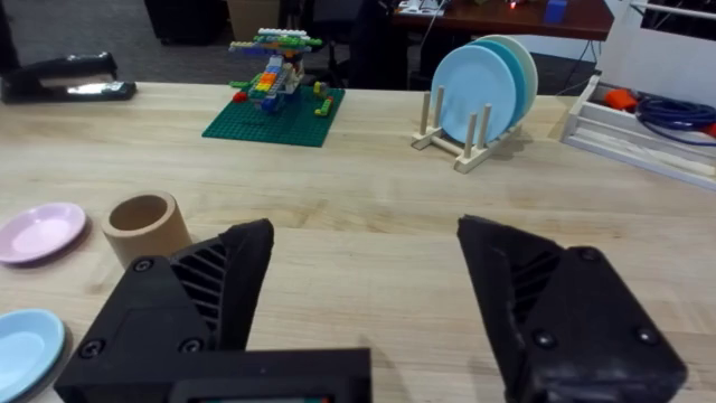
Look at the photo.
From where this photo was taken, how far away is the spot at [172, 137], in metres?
0.533
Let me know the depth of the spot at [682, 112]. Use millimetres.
495
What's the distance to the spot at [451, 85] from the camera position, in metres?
0.496
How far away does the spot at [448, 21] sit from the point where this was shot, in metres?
1.252
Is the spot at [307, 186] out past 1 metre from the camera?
nope
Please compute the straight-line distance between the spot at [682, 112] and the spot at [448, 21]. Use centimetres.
88.1
